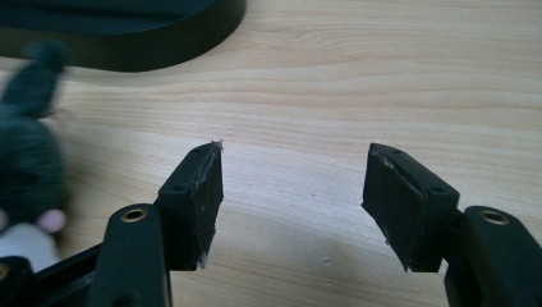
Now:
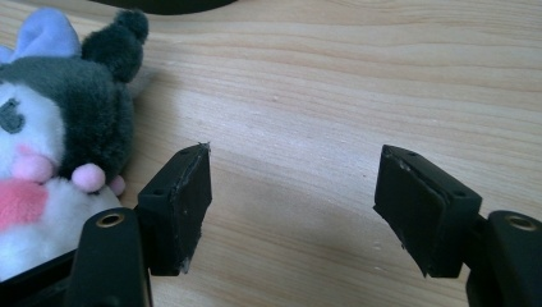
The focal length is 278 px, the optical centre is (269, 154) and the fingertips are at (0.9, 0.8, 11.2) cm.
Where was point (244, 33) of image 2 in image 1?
[205, 81]
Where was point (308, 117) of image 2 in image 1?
[260, 146]
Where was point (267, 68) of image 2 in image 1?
[224, 107]
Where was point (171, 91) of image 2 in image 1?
[137, 134]
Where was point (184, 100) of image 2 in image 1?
[148, 140]
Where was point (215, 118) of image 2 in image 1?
[175, 154]
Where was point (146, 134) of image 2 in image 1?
[110, 173]
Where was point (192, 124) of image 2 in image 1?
[154, 161]
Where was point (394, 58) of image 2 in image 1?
[338, 90]
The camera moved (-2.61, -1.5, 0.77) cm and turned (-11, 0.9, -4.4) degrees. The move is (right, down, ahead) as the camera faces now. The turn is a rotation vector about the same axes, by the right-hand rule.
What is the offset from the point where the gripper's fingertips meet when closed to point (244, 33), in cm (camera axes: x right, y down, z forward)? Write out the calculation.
Same point in image 1: (205, 81)
Lens distortion: small
With the camera's turn undone = (205, 81) rotated by (11, -0.9, 4.4) degrees = (204, 14)
Disparity in x = 204 - 244 = -40 px
Pixels from centre = 204 - 269 = -65 px
Depth = (focal length × move right - pixels from centre × move ahead) / disparity = (278 × (-2.61) - (-65) × 0.77) / (-40) = (-725.58 - (-50.05)) / (-40) = -675.53 / (-40) = 16.9 cm
Right of the camera = (x - centre x) × depth / focal length = (244 - 269) × 16.9 / 278 = -1.5 cm
Down from the camera = (y - centre y) × depth / focal length = (33 - 154) × 16.9 / 278 = -7.4 cm
Offset = (right, down, depth) - fingertips = (-1.5, -7.4, 16.9) - (0.9, 0.8, 11.2) = (-2.4, -8.2, 5.7) cm
Would closing now pinch that exact spot? no
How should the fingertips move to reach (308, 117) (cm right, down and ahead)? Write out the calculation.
Same point in image 1: (260, 146)
Lens distortion: small
With the camera's turn undone = (260, 146) rotated by (11, -0.9, 4.4) degrees = (258, 91)
Disparity in x = 258 - 308 = -50 px
Pixels from centre = 258 - 269 = -11 px
Depth = (focal length × move right - pixels from centre × move ahead) / disparity = (278 × (-2.61) - (-11) × 0.77) / (-50) = (-725.58 - (-8.47)) / (-50) = -717.11 / (-50) = 14.3 cm
Right of the camera = (x - centre x) × depth / focal length = (308 - 269) × 14.3 / 278 = 2.0 cm
Down from the camera = (y - centre y) × depth / focal length = (117 - 154) × 14.3 / 278 = -1.9 cm
Offset = (right, down, depth) - fingertips = (2.0, -1.9, 14.3) - (0.9, 0.8, 11.2) = (1.1, -2.7, 3.1) cm
Would closing now pinch that exact spot? no
